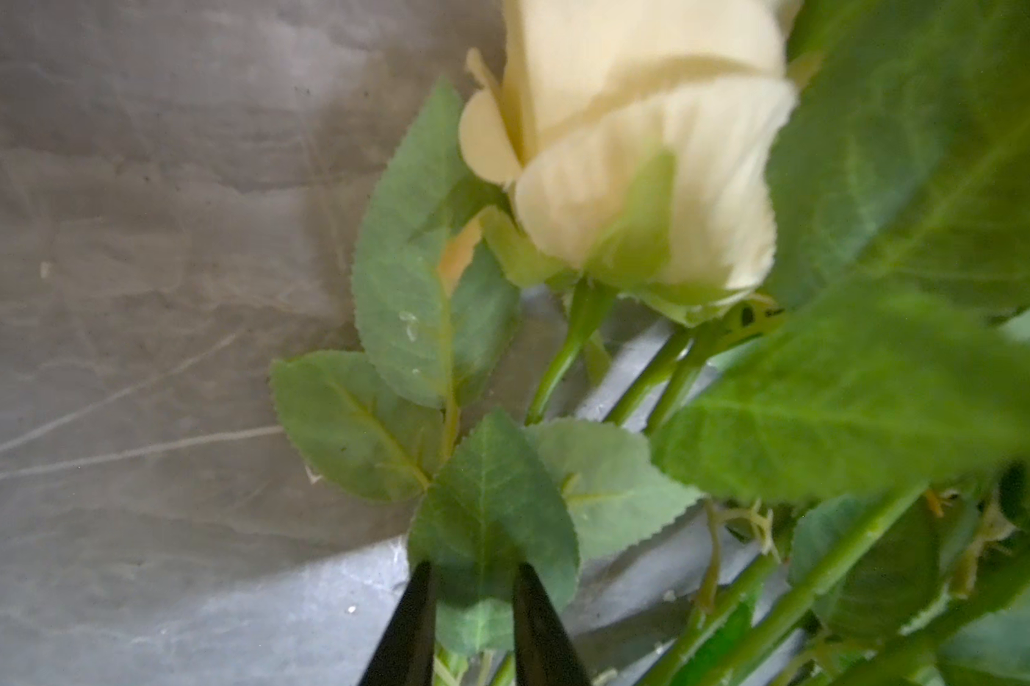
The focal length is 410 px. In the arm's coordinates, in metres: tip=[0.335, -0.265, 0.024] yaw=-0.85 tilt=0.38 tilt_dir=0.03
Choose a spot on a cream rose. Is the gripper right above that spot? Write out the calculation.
Cream rose: at (641, 158)
Where the gripper would land: (468, 586)
Offset right in the picture ≈ 0.019 m
Offset up in the picture ≈ 0.082 m
Picture right, in the arm's axes = (cos(yaw), sin(yaw)) = (cos(-0.85), sin(-0.85)) = (0.660, -0.751)
Picture up, in the arm's axes = (-sin(yaw), cos(yaw)) = (0.751, 0.660)
Move = offset right × picture right + offset up × picture up = 0.019 × (0.660, -0.751) + 0.082 × (0.751, 0.660) = (0.074, 0.040) m
Target = tip + move = (0.335, -0.265) + (0.074, 0.040) = (0.409, -0.225) m
Distance to move = √(0.074² + 0.040²) = 0.084 m
Lined up (within 0.02 m)? 0.084 ≥ 0.02, so no
